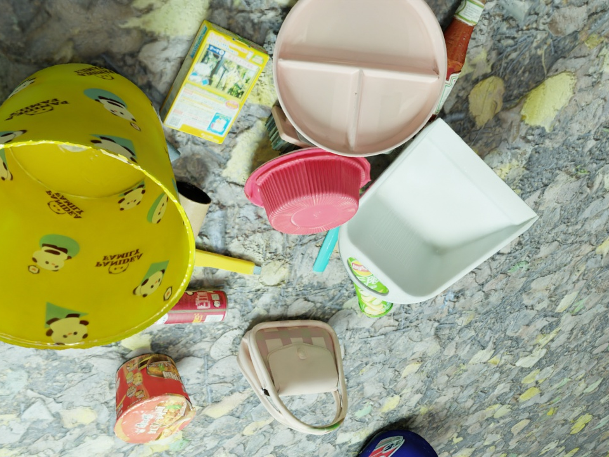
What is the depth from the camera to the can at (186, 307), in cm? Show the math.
Edges: (155, 322), (223, 319)
True size across the view ~ 11.4 cm
Size in pixels = sqrt((223 - 155)**2 + (322 - 319)**2) = 68 px
Focal length ~ 580 px
Distance from the camera = focal length * true size / size in pixels = 580 * 11.4 / 68 = 97.2 cm
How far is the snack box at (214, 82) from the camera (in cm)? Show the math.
Edges: (238, 35), (190, 134)
True size across the view ~ 14.0 cm
Size in pixels = sqrt((238 - 190)**2 + (134 - 35)**2) = 110 px
Distance from the camera = focal length * true size / size in pixels = 580 * 14.0 / 110 = 73.8 cm
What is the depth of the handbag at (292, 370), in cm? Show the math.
Edges: (299, 319), (299, 431)
True size across the view ~ 21.0 cm
Size in pixels = 431 - 319 = 112 px
Distance from the camera = focal length * true size / size in pixels = 580 * 21.0 / 112 = 108.8 cm
